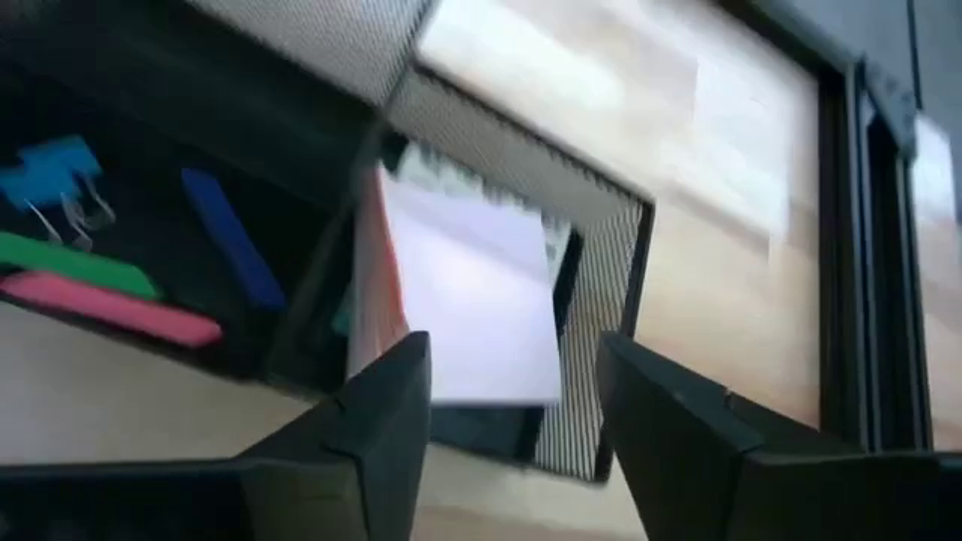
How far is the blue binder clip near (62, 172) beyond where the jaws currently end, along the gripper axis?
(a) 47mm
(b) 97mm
a
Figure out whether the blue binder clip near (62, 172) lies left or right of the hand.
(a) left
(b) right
a
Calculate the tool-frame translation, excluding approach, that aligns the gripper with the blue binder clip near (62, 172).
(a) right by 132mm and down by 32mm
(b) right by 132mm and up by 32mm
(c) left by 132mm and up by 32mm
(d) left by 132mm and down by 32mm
c
